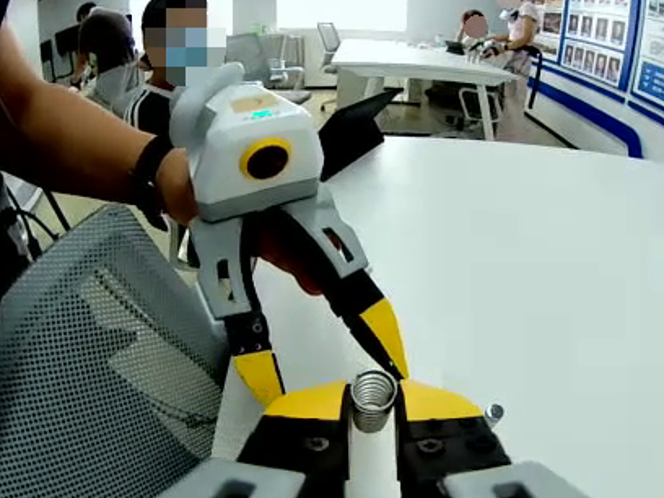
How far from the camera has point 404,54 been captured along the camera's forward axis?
2.305 meters

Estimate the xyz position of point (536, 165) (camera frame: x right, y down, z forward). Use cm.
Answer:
(41.6, -16.8, 59.9)

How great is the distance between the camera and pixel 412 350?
28.7 centimetres

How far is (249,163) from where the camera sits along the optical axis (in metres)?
0.164

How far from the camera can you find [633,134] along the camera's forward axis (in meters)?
1.799

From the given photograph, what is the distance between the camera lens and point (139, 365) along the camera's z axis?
22.2 centimetres

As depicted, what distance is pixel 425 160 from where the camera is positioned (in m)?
0.607

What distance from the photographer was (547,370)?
251 mm

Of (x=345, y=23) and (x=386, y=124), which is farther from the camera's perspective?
(x=345, y=23)

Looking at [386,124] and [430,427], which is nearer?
[430,427]

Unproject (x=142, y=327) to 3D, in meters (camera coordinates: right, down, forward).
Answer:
(-0.150, 0.063, 0.235)

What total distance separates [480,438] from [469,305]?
0.278 meters

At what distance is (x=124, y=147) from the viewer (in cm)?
24.5

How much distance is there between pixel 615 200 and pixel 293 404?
0.684 meters

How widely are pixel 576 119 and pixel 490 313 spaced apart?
3.417 meters

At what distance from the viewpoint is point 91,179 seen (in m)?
0.244

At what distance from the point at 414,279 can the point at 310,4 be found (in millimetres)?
4518

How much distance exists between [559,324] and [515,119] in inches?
98.24

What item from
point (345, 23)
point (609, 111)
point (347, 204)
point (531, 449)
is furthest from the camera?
point (345, 23)

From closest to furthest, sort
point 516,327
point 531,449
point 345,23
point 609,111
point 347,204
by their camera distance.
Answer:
point 531,449, point 516,327, point 347,204, point 609,111, point 345,23

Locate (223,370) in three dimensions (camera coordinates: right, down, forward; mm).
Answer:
(-103, 114, 298)

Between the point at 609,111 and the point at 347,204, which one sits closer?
the point at 347,204

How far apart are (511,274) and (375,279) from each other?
0.522 feet
